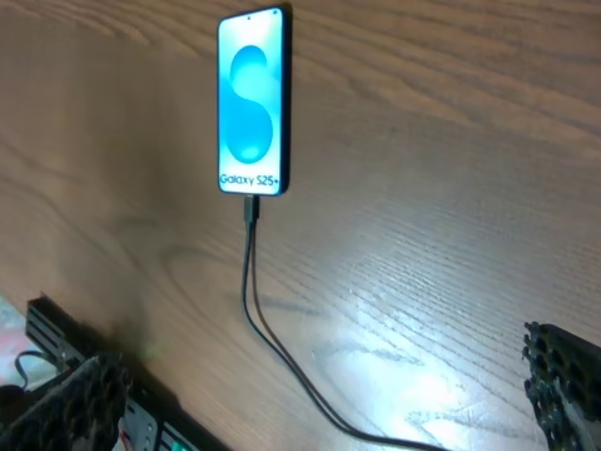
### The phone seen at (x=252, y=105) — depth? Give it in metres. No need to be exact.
0.36 metres.

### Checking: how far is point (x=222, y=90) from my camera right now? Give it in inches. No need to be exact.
15 inches.

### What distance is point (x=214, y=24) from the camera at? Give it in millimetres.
379 millimetres.

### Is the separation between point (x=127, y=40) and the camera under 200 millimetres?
No.

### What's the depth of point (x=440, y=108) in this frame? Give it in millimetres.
281 millimetres.

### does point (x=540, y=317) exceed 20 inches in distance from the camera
No.

